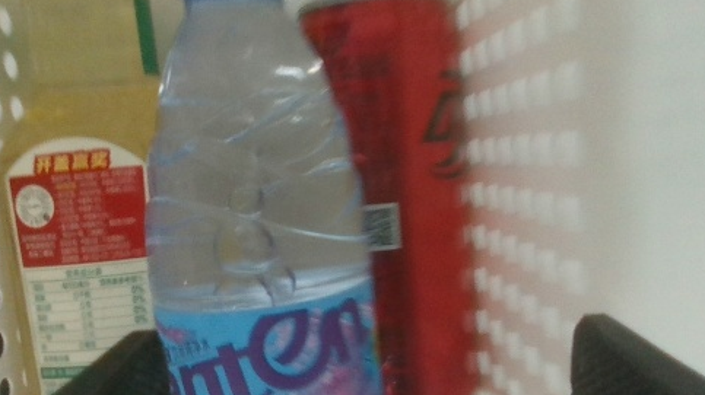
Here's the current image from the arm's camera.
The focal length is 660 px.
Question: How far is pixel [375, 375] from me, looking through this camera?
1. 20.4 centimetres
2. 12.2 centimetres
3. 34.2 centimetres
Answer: 1

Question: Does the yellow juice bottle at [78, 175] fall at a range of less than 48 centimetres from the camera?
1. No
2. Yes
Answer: 2

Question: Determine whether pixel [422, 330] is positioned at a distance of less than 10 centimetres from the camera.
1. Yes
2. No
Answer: 2

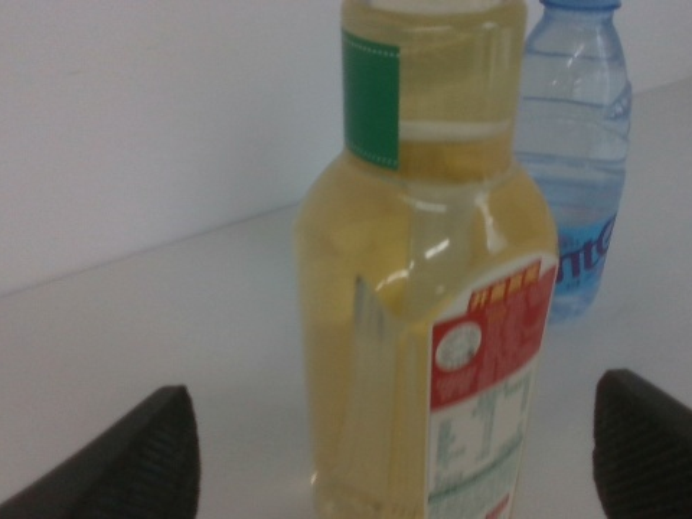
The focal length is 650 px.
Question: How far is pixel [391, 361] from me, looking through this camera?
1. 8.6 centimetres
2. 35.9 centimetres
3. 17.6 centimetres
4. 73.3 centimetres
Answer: 3

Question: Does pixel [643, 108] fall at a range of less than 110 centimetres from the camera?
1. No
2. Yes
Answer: 2

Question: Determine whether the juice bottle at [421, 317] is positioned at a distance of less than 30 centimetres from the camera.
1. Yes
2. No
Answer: 1

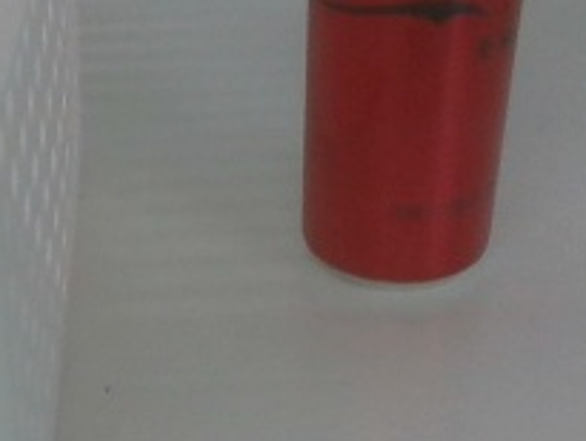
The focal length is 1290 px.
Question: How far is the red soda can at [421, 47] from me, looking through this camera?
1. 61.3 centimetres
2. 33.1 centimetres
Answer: 2

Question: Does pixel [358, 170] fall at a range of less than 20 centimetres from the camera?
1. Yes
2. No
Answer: 2

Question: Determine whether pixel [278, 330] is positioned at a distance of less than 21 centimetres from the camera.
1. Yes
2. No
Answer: 2

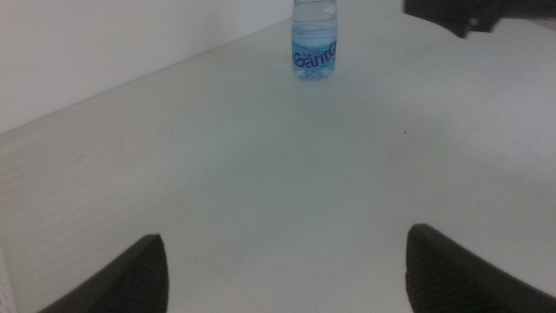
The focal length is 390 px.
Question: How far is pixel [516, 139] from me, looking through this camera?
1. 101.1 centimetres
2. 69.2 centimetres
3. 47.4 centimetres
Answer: 3

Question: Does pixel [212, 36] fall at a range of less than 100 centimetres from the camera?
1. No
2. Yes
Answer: 2

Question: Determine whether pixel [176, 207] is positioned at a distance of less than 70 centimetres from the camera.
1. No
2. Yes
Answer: 2

